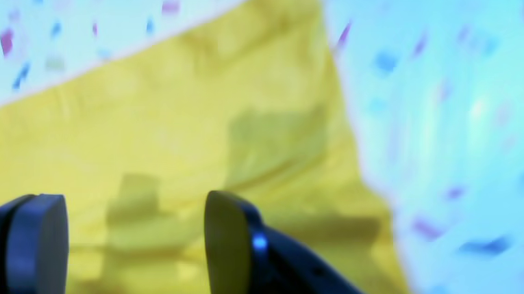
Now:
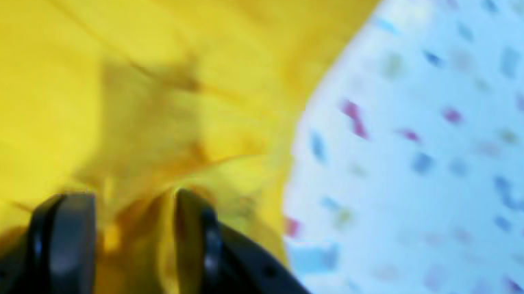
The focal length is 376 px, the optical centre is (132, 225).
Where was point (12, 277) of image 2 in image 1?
on the gripper
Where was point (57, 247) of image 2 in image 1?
on the gripper
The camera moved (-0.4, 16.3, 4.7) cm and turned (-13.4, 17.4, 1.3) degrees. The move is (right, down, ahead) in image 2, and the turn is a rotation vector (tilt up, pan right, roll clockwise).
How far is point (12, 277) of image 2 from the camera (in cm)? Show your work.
In image 1: it moves with the camera, so can't triangulate
Depth ≈ 8.1 cm
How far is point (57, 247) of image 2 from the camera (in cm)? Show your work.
In image 1: it moves with the camera, so can't triangulate
Depth ≈ 8.3 cm
